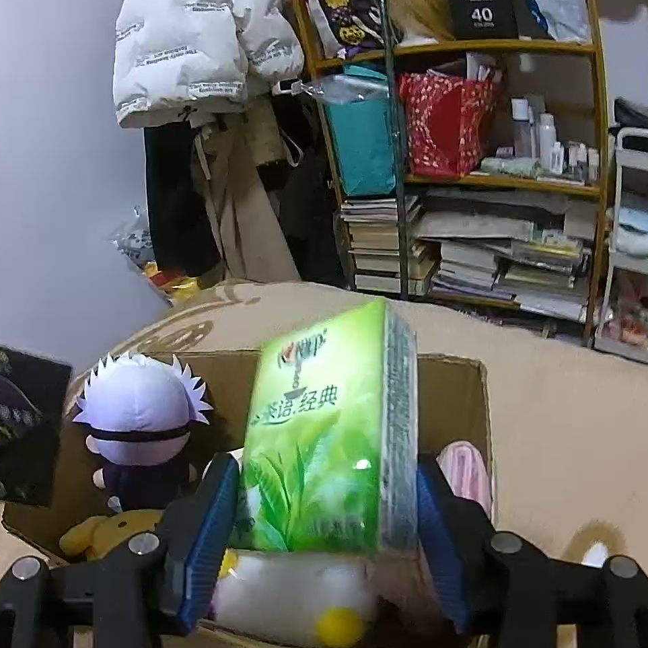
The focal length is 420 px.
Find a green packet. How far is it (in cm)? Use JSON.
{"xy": [330, 458], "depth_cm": 10.2}
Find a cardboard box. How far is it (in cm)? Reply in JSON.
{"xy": [453, 398], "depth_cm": 21.6}
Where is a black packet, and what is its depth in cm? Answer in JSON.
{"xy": [15, 391], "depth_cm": 12.7}
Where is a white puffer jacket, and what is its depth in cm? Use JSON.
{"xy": [202, 33], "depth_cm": 63.7}
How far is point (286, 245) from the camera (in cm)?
112.3
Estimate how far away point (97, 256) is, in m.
1.119
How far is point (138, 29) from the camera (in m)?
0.623
